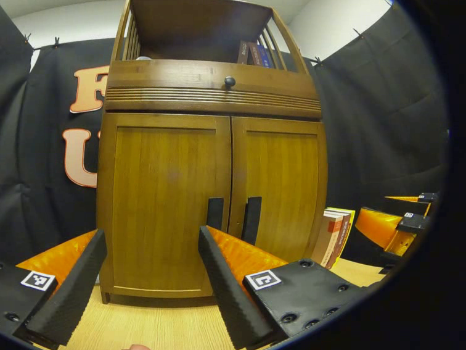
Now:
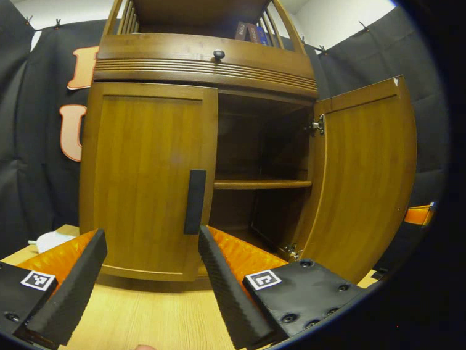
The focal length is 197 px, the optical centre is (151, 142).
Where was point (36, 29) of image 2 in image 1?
[35, 48]
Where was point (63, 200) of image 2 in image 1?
[70, 224]
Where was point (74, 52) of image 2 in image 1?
[75, 73]
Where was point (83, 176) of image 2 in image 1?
[100, 207]
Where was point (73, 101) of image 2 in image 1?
[77, 125]
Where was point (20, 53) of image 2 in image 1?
[20, 73]
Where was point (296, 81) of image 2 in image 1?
[302, 103]
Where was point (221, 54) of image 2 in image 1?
[232, 81]
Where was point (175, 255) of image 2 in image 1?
[194, 274]
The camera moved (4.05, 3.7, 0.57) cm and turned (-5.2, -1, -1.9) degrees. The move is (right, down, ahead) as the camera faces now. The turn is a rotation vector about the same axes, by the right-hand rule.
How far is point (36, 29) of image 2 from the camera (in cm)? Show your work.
Same point in image 1: (35, 48)
Lens distortion: too large to triangulate
Estimated depth ≈ 98.7 cm
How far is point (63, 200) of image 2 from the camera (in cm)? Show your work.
Same point in image 1: (70, 224)
Lens distortion: too large to triangulate
Estimated depth ≈ 97.2 cm
